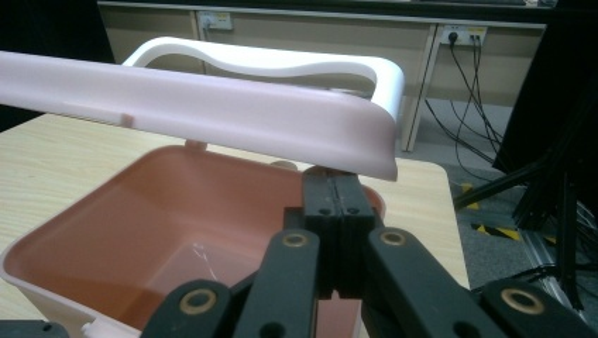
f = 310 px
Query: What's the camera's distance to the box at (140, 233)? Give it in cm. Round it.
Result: 29 centimeters
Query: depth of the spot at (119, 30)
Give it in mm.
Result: 1709 millimeters
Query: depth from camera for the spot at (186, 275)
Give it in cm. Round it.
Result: 32 centimeters
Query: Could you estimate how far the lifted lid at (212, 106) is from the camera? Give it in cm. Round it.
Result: 10 centimeters
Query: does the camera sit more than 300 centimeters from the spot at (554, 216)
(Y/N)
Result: N
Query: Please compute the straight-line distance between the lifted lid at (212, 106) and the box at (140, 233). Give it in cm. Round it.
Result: 24 centimeters
